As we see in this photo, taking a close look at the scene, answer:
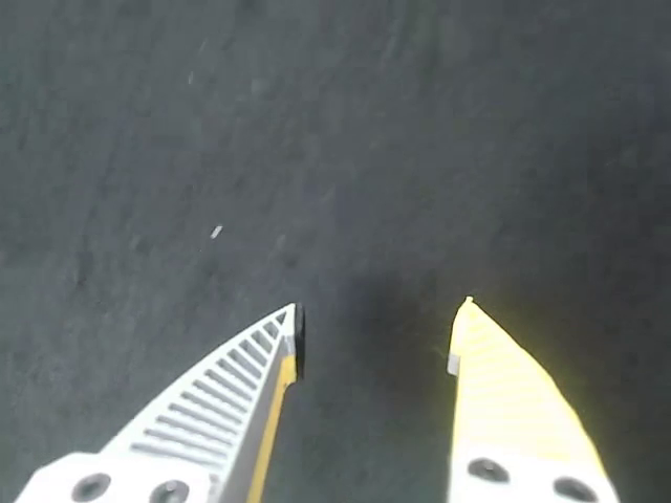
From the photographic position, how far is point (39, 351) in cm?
15.5

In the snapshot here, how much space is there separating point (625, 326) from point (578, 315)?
1.5 centimetres

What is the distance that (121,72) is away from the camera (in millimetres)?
155

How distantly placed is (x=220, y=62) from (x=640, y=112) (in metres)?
0.135

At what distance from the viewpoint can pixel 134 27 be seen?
15.5cm

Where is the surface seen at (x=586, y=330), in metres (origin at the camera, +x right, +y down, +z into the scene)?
(0.079, 0.025, 0.150)

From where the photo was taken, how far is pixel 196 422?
0.086 meters

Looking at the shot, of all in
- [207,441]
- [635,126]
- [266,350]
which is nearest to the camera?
[207,441]

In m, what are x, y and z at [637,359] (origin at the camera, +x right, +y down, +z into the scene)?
(0.095, 0.034, 0.149)

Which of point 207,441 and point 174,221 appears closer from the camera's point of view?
point 207,441

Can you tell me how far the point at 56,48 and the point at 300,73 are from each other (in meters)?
0.081

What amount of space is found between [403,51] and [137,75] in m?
0.086

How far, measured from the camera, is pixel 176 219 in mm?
154

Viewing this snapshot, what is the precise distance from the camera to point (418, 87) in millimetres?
151

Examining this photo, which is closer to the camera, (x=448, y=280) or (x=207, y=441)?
(x=207, y=441)

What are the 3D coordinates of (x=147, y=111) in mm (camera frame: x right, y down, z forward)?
(-61, -45, 155)

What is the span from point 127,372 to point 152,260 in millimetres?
37

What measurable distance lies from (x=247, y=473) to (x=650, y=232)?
140 millimetres

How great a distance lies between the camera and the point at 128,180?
155 mm

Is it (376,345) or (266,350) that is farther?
(376,345)

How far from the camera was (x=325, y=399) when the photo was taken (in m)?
0.151

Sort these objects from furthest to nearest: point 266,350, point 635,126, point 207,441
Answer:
point 635,126, point 266,350, point 207,441

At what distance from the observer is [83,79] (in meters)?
0.155
